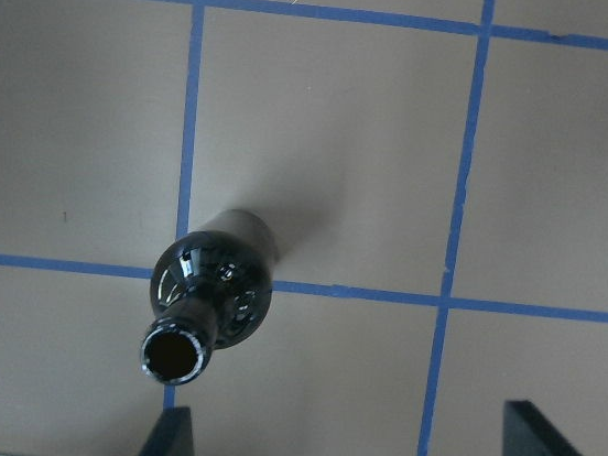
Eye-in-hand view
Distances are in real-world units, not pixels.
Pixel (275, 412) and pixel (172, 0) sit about 37.5 centimetres from each other.
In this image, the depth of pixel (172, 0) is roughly 42.3 centimetres.
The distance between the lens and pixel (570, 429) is 47.9 centimetres.
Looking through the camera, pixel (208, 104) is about 43.5 centimetres away.
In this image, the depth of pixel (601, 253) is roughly 45.4 centimetres.
